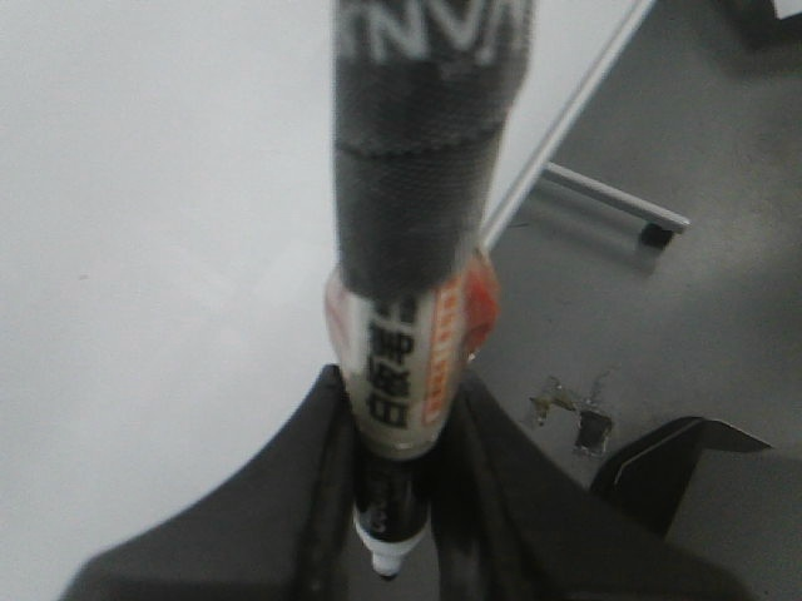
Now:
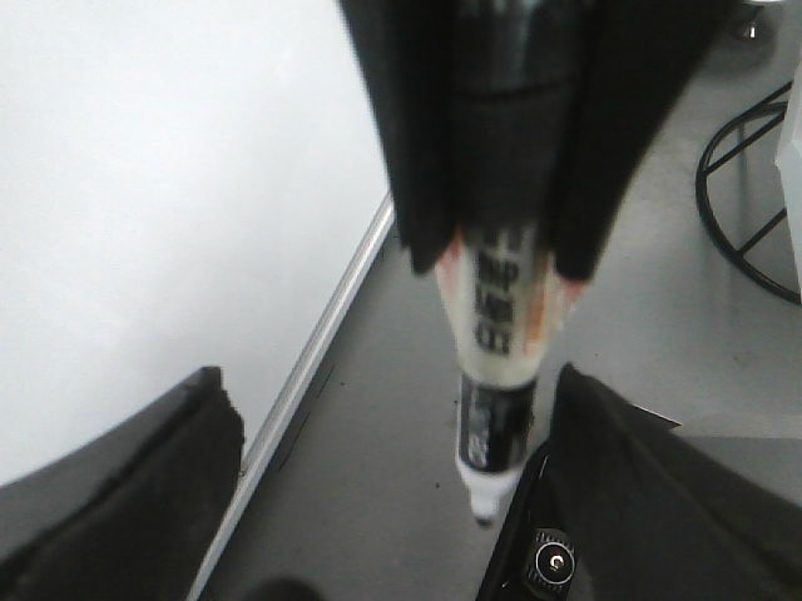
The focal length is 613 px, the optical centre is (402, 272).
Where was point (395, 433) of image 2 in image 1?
hidden
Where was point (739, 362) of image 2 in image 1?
out of view
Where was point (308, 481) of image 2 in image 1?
hidden
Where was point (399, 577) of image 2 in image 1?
hidden
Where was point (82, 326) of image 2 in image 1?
[236, 279]
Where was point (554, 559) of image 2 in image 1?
hidden
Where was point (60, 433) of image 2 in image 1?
[208, 376]
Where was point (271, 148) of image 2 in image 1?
hidden
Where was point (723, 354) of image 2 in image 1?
out of view
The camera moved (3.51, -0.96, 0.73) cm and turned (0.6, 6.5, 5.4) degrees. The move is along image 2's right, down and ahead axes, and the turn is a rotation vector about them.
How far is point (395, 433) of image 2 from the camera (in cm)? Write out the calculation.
Match in image 1: hidden, so can't triangulate
Depth ≈ 101.1 cm
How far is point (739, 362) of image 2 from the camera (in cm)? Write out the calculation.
Match in image 1: out of view, so can't triangulate
Depth ≈ 109.4 cm
